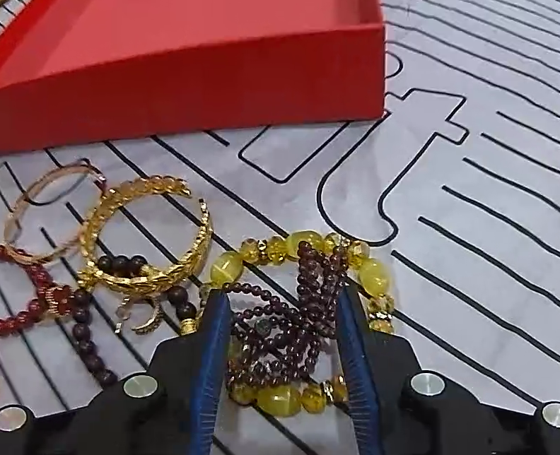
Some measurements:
Taking depth into account, what's the distance between the empty red box at pixel (196, 88) and the point at (14, 136)? Round it.
5 in.
Can you tell how far the point at (494, 15) is from the camera? Round it.
9 in.
What distance separates the empty red box at pixel (196, 88) from the camera? Round it.
7 in.
Estimate the true distance between the point at (494, 15) and the point at (363, 263). Round it.
8 in.
From where this photo was taken, how far away is the point at (214, 83)? Round it.
7 in.
If I drew a straight line from the point at (463, 398) to the point at (172, 95), how long would it be? Round it.
7 in.
please estimate depth for the point at (463, 398)
Round it.
3 in.
Which one is less deep in the scene, the point at (54, 96) or the point at (363, 263)?
The point at (363, 263).
